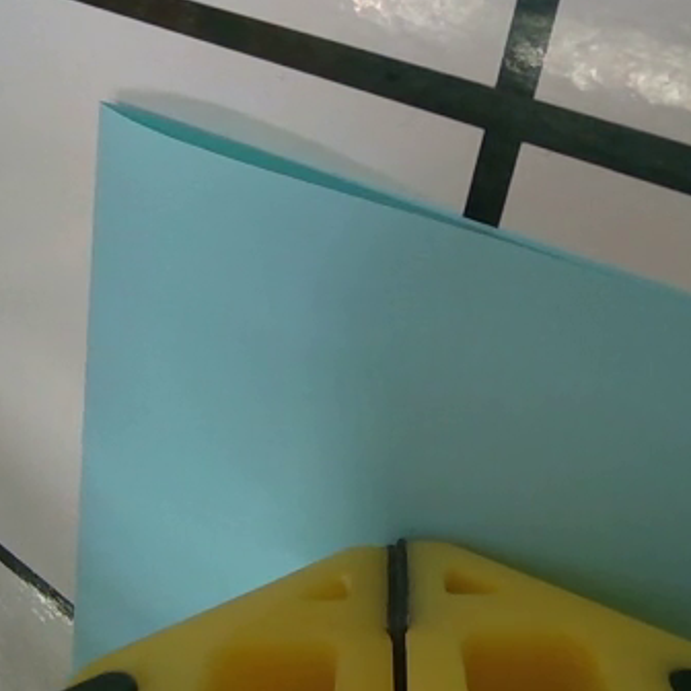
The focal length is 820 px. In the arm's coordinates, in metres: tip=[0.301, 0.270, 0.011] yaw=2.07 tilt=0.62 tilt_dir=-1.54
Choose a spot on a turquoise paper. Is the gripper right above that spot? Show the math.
Turquoise paper: at (334, 362)
Going straight down, the gripper lands at: (408, 580)
Offset right in the image: about -0.008 m
Offset up in the image: about 0.026 m
Image right, in the arm's axes = (cos(yaw), sin(yaw)) = (cos(2.07), sin(2.07)) = (-0.479, 0.878)
Image up, in the arm's axes = (-sin(yaw), cos(yaw)) = (-0.878, -0.479)
Move = offset right * image right + offset up * image up = -0.008 * (-0.479, 0.878) + 0.026 * (-0.878, -0.479) = (-0.019, -0.019) m
Target = tip + move = (0.301, 0.270) + (-0.019, -0.019) = (0.282, 0.251) m
Length of the move = sqrt((-0.019)^2 + (-0.019)^2) = 0.027 m
Lined up (within 0.02 m)? 0.027 >= 0.02, so no
